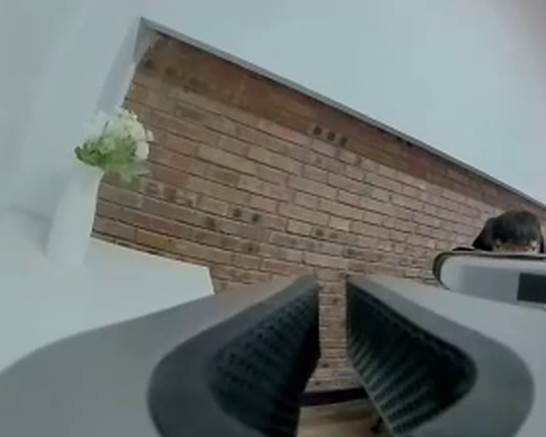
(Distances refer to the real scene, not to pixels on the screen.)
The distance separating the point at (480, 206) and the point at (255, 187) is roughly 135.7 cm.
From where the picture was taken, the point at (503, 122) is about 124.9 cm away.
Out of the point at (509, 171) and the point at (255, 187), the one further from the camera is the point at (509, 171).
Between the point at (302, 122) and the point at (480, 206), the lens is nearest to the point at (302, 122).
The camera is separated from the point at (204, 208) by 104.7 cm.
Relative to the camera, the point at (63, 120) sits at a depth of 68.0 cm.
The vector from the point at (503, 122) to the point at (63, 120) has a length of 191.2 cm.
